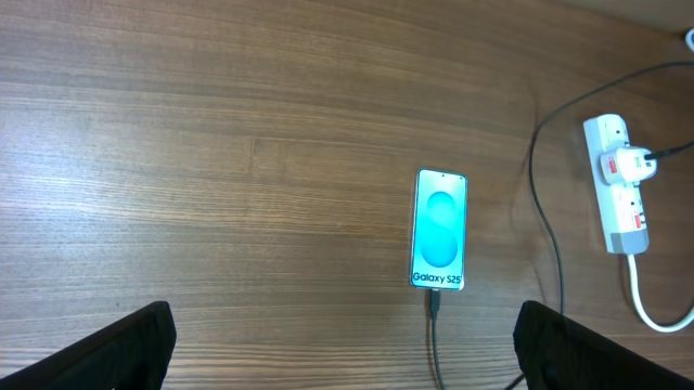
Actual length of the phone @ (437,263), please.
about 14.3 cm
